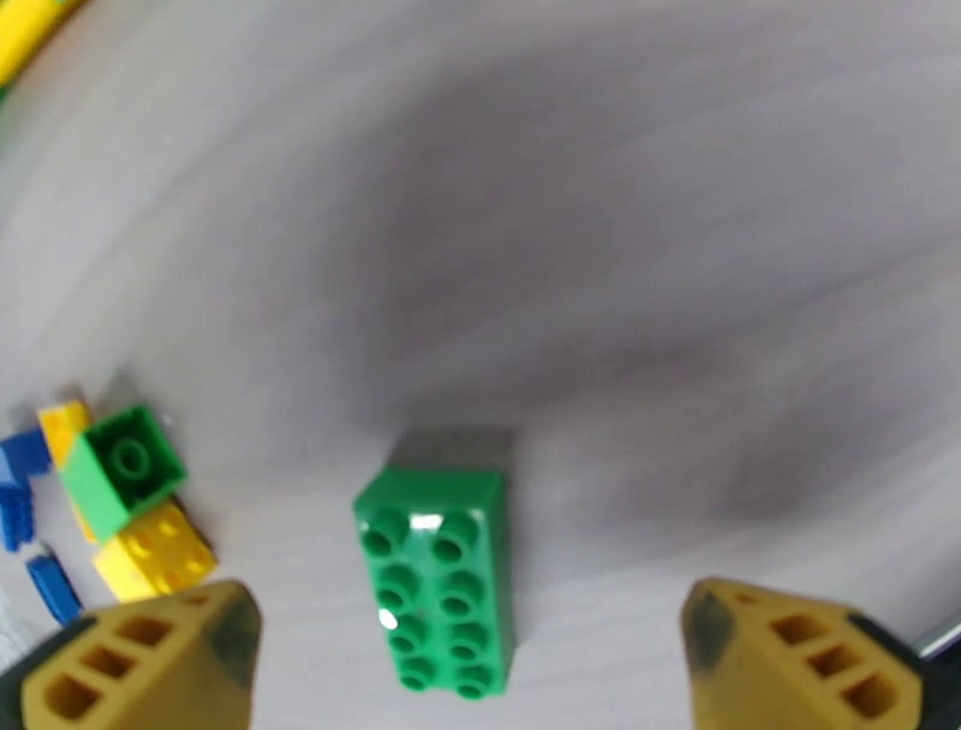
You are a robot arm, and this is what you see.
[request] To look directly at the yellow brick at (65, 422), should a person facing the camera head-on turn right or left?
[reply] Right.
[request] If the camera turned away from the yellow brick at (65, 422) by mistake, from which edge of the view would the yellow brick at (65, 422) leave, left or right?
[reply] Left.
